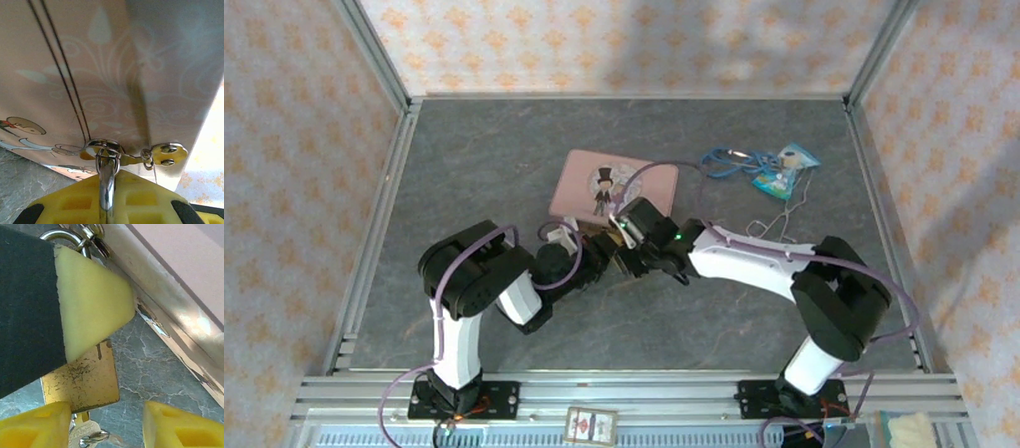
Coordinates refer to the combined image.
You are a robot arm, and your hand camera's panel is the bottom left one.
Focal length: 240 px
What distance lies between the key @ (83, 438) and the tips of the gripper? Something like 18 millimeters.
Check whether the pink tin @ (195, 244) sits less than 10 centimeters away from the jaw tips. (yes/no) Yes
